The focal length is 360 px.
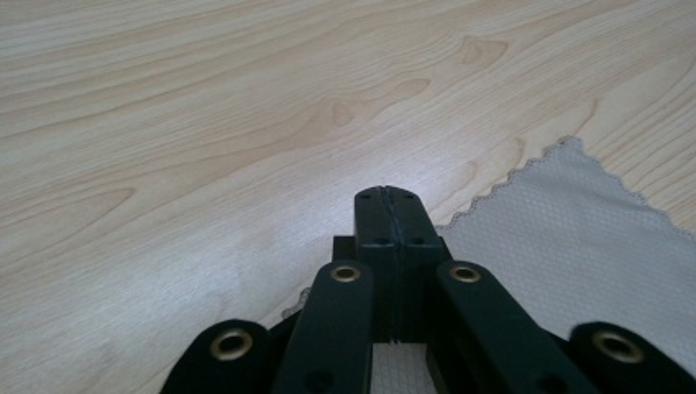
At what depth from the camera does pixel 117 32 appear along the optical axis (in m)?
0.197

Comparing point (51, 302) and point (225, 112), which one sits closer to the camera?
point (51, 302)

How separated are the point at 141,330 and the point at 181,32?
16.2cm

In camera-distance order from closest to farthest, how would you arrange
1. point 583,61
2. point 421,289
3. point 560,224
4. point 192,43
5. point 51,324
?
point 421,289 < point 51,324 < point 560,224 < point 192,43 < point 583,61

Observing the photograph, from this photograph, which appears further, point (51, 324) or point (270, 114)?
point (270, 114)

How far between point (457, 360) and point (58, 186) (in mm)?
174

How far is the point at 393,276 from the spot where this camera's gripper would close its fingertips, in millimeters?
31

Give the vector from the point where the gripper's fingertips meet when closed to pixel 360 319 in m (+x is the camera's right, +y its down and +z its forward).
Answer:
(-0.008, 0.014, -0.051)

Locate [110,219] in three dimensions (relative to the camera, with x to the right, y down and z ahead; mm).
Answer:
(-100, 10, 149)

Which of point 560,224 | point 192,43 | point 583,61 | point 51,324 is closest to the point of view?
point 51,324

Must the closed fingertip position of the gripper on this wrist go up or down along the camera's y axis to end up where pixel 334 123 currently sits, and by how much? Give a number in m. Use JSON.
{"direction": "up", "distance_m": 0.044}

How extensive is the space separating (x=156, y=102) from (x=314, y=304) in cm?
16.0

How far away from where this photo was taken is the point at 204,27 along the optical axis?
0.676 ft

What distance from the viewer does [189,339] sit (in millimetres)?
132

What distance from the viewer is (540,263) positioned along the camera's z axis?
0.523 ft

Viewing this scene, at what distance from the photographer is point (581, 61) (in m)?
0.225

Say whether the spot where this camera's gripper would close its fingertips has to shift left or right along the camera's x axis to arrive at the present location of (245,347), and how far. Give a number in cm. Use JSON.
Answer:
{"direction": "left", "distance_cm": 2.8}

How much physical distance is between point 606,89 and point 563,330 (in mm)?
161

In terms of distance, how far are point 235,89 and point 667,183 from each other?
23.4 centimetres

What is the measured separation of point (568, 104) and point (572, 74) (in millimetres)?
27

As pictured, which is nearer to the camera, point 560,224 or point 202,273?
point 202,273

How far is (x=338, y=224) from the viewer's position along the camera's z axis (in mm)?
159

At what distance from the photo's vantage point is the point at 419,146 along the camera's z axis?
182 millimetres

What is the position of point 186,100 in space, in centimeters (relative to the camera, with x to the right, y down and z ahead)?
(-8.2, -4.9, 18.1)

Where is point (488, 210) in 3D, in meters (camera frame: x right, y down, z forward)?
(0.068, 0.007, 0.169)

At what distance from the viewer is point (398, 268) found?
84mm

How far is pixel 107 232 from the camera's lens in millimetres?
147
